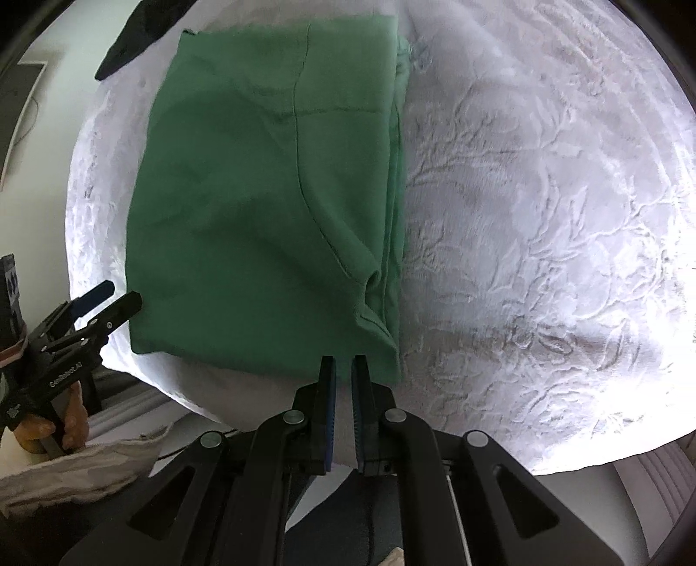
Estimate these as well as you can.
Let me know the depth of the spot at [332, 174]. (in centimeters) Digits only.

14.4

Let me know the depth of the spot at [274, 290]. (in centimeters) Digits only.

17.1

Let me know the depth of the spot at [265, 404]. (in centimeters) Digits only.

21.2

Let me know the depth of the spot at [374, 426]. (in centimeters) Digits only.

7.4

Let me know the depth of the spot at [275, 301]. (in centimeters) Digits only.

17.2

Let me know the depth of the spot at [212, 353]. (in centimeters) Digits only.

19.1

